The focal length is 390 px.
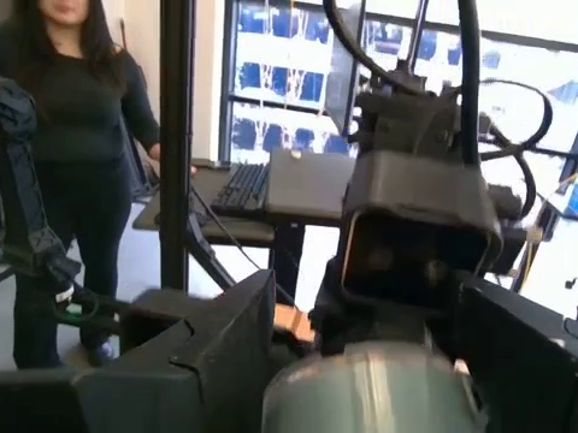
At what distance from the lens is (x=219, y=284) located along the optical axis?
0.649 meters

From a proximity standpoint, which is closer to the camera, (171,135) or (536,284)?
(171,135)

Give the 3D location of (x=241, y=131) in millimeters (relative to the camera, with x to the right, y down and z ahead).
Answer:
(-426, -781, 3648)

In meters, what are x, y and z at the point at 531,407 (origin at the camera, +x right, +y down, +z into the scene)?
(0.044, 0.035, 0.066)

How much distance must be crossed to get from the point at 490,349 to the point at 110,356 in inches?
76.50

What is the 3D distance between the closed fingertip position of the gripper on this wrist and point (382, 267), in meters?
0.035

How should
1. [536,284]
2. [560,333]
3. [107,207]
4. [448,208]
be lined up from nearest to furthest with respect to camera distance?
[560,333], [448,208], [107,207], [536,284]

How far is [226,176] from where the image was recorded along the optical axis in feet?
4.471

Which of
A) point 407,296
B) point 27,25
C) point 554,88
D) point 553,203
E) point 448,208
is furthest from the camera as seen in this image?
point 554,88

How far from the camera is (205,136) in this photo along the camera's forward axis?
11.318 ft

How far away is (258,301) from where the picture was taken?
3.40 inches

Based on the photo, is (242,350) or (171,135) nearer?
(242,350)

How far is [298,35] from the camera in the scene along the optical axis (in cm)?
336.5

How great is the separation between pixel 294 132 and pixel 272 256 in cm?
260.6

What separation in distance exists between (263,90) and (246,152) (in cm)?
57.6

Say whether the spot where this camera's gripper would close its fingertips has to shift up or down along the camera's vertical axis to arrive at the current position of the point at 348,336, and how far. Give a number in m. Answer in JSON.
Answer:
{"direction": "down", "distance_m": 0.026}

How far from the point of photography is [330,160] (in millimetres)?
1476

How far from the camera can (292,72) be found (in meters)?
3.452

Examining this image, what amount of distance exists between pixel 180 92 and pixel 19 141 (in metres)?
0.255

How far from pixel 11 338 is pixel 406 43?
3318mm

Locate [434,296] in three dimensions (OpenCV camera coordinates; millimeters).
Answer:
(55, 30, 141)

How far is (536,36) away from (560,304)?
7.130 feet

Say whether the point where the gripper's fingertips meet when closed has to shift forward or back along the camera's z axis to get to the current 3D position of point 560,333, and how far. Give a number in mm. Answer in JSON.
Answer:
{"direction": "back", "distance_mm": 45}

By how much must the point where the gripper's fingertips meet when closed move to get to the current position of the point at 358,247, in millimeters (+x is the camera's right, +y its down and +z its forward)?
(3, -8, 31)

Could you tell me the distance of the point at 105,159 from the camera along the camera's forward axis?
51.08 inches

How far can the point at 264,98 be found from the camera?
11.590ft

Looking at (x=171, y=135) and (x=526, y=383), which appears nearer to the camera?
(x=526, y=383)
